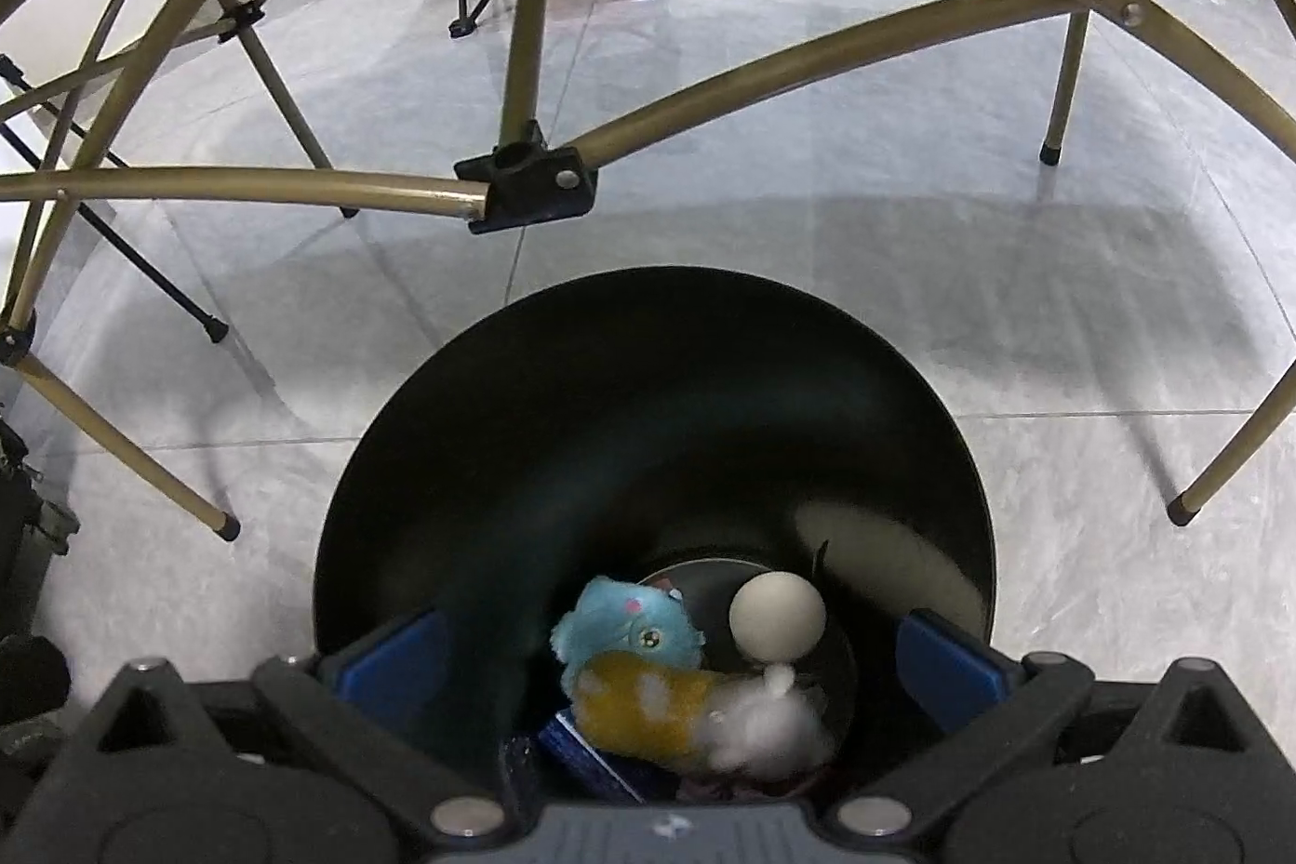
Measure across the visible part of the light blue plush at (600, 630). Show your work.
True span ~ 8.2 cm
Edges: (550, 639), (688, 615)
Span in the image = sqrt((688 - 550)**2 + (639 - 615)**2) = 140 px
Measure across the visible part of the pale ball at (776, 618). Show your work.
True span ~ 6.1 cm
Edges: (728, 618), (825, 618)
Span in the image = 825 - 728 = 97 px
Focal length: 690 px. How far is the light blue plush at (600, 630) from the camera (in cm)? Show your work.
Distance from the camera = focal length * true span / span in the image = 690 * 8.2 / 140 = 40.4 cm
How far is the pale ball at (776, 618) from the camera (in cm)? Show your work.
Distance from the camera = focal length * true span / span in the image = 690 * 6.1 / 97 = 43.4 cm
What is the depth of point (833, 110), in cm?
71.8
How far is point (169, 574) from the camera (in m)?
0.548
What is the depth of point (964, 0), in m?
0.164
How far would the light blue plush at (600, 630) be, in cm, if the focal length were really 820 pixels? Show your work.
Distance from the camera = focal length * true span / span in the image = 820 * 8.2 / 140 = 48.0 cm
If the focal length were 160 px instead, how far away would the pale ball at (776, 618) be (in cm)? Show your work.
Distance from the camera = focal length * true span / span in the image = 160 * 6.1 / 97 = 10.1 cm
